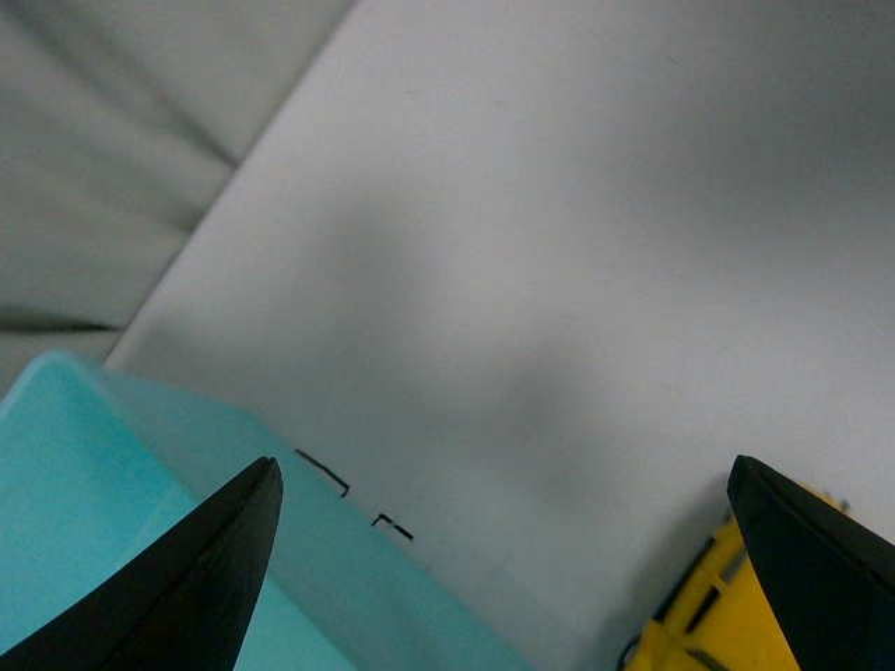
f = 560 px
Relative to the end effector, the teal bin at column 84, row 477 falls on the left.
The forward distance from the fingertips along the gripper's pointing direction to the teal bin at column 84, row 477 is 0.093 m.
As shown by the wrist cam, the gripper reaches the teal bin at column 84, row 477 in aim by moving down.
